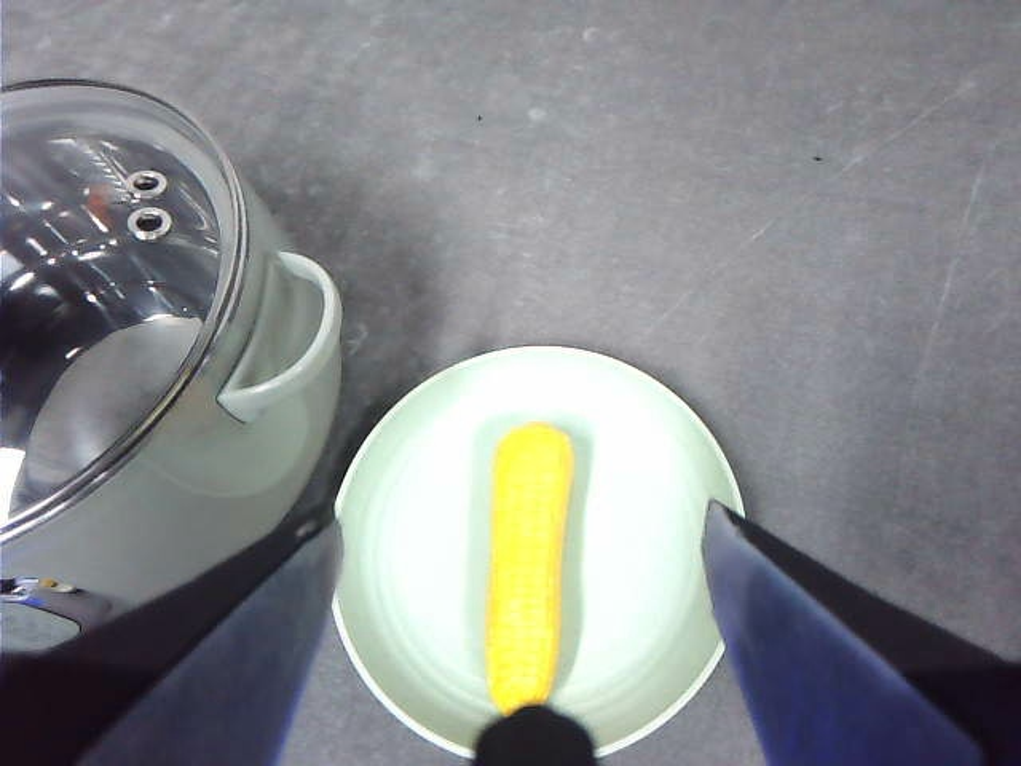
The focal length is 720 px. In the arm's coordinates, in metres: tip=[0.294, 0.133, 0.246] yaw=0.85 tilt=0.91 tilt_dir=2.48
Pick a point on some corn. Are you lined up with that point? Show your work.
Corn: at (533, 466)
Spot straight below the gripper: (556, 694)
Error right in the image ~ -0.008 m
Error up in the image ~ 0.095 m
Image right, in the arm's axes = (cos(yaw), sin(yaw)) = (cos(0.85), sin(0.85)) = (0.660, 0.751)
Image up, in the arm's axes = (-sin(yaw), cos(yaw)) = (-0.751, 0.660)
Move = error right * image right + error up * image up = -0.008 * (0.660, 0.751) + 0.095 * (-0.751, 0.660) = (-0.077, 0.057) m
New position = tip + move = (0.294, 0.133) + (-0.077, 0.057) = (0.217, 0.190) m
Distance to move = sqrt((-0.077)**2 + 0.057**2) = 0.096 m
Lined up (within 0.02 m)? 0.096 >= 0.02, so no
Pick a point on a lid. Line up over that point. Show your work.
Lid: at (118, 195)
Spot straight below the gripper: (556, 694)
Error right in the image ~ -0.226 m
Error up in the image ~ 0.234 m
Image right, in the arm's axes = (cos(yaw), sin(yaw)) = (cos(0.85), sin(0.85)) = (0.660, 0.751)
Image up, in the arm's axes = (-sin(yaw), cos(yaw)) = (-0.751, 0.660)
Move = error right * image right + error up * image up = -0.226 * (0.660, 0.751) + 0.234 * (-0.751, 0.660) = (-0.325, -0.015) m
New position = tip + move = (0.294, 0.133) + (-0.325, -0.015) = (-0.031, 0.118) m
Distance to move = sqrt((-0.325)**2 + (-0.015)**2) = 0.325 m
Lined up to begin with (within 0.02 m)? 0.325 >= 0.02, so no
